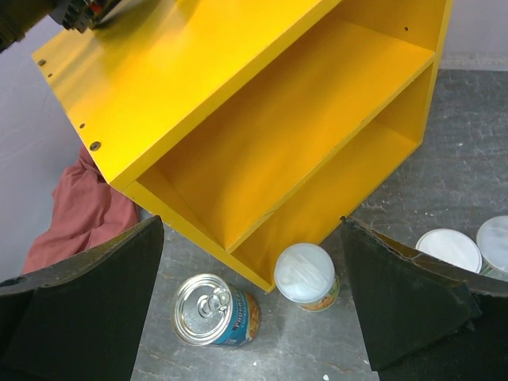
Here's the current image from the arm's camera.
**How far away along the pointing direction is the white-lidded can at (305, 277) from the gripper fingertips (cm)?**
About 7.6 cm.

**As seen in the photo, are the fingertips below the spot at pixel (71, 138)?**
Yes.

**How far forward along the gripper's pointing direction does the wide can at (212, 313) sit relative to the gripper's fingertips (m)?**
About 0.040 m.

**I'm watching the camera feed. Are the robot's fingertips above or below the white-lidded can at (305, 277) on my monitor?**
Above.

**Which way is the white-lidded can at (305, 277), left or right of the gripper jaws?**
Right.

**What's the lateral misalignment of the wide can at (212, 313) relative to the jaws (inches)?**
1.9 in to the left.

